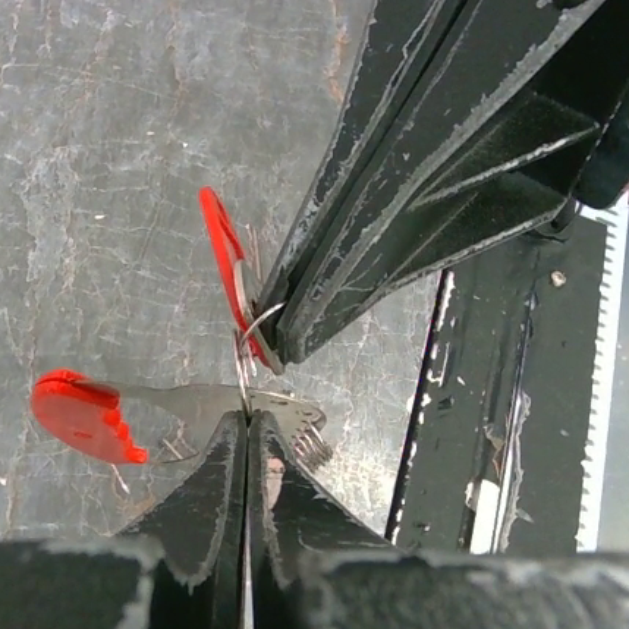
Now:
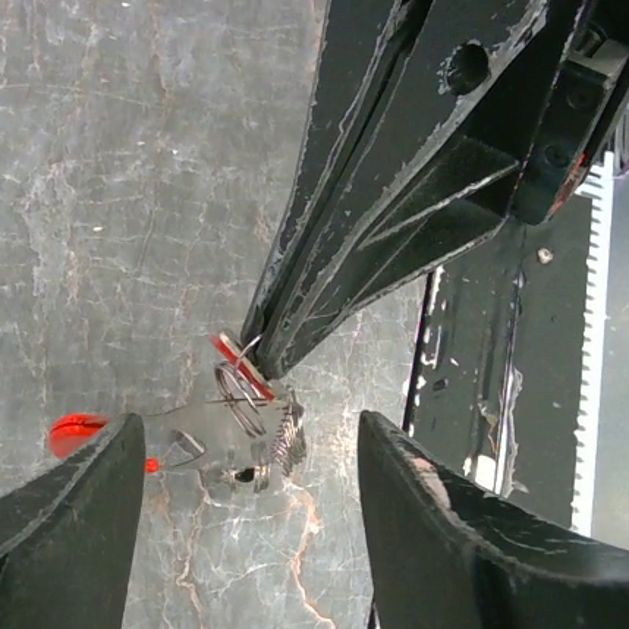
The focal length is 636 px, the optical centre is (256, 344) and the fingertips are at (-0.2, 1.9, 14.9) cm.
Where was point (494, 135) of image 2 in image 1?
[572, 91]
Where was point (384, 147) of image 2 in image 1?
[460, 74]
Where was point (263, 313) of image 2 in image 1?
[288, 277]
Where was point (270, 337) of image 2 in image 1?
[296, 308]
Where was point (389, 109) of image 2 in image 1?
[470, 26]
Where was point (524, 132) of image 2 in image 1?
[612, 86]
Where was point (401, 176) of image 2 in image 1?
[478, 112]
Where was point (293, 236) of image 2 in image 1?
[334, 184]
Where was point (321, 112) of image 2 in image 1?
[380, 32]
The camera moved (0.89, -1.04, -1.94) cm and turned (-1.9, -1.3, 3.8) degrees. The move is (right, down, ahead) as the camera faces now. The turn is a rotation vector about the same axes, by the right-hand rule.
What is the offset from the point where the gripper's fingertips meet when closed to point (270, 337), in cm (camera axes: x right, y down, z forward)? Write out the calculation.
Match in image 1: (296, 308)
Lens distortion: small
Without the rotation = (296, 308) rotated by (1.9, 1.3, -3.8) degrees = (307, 284)
Shift in y = 284 - 337 = -53 px
Pixels from centre = 284 - 344 = -60 px
Depth = (focal length * move down - pixels from centre * move ahead) / shift = (636 * (-1.04) - (-60) * (-1.94)) / (-53) = (-661.44 - 116.4) / (-53) = -777.84 / (-53) = 14.7 cm
Right of the camera = (x - centre x) * depth / focal length = (270 - 256) * 14.7 / 636 = 0.3 cm
Down from the camera = (y - centre y) * depth / focal length = (337 - 344) * 14.7 / 636 = -0.2 cm
Offset = (right, down, depth) - fingertips = (0.3, -0.2, 14.7) - (-0.2, 1.9, 14.9) = (0.5, -2.1, -0.2) cm
Would the fingertips close on that exact spot? maybe
